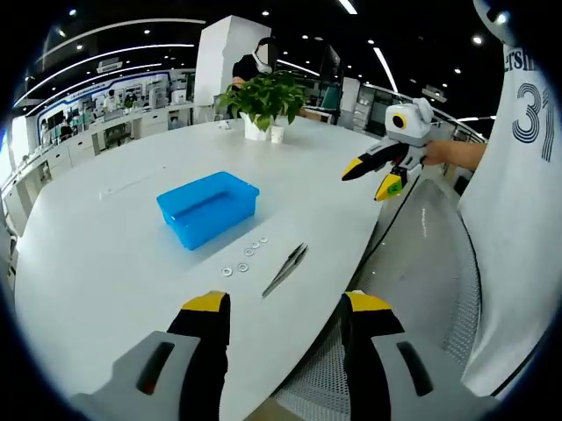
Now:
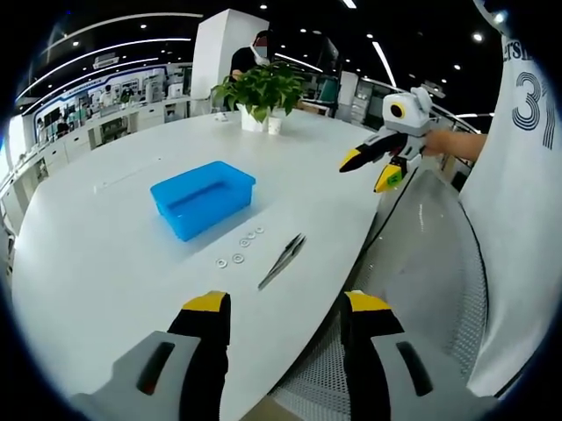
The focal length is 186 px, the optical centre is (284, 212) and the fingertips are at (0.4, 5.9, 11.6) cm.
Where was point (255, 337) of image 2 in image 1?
[258, 342]
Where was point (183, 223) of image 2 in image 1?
[189, 232]
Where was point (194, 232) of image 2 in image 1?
[200, 241]
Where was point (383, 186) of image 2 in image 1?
[383, 195]
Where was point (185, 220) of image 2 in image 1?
[192, 229]
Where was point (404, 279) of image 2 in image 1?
[403, 285]
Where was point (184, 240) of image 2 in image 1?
[191, 249]
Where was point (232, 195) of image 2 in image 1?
[236, 205]
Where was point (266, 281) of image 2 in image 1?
[270, 289]
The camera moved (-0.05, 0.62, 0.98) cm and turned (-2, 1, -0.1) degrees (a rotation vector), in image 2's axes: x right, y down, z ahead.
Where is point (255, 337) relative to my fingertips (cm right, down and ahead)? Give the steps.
Same point in image 1: (258, 342)
Lens distortion: too large to triangulate
Estimated depth ≈ 17.0 cm
Right of the camera ≈ -3.1 cm
Down from the camera ≈ 13.8 cm
Offset = (right, down, depth) - fingertips = (-3.1, 13.8, 17.0) - (0.4, 5.9, 11.6) = (-3.5, 7.9, 5.4) cm
If I closed now, would that point be between the fingertips? no
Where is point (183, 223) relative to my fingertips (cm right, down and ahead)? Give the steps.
Same point in image 1: (189, 232)
Lens distortion: too large to triangulate
Estimated depth ≈ 23.6 cm
Right of the camera ≈ -14.4 cm
Down from the camera ≈ 1.5 cm
Offset = (right, down, depth) - fingertips = (-14.4, 1.5, 23.6) - (0.4, 5.9, 11.6) = (-14.8, -4.4, 12.0) cm
If I closed now, would that point be between the fingertips? no
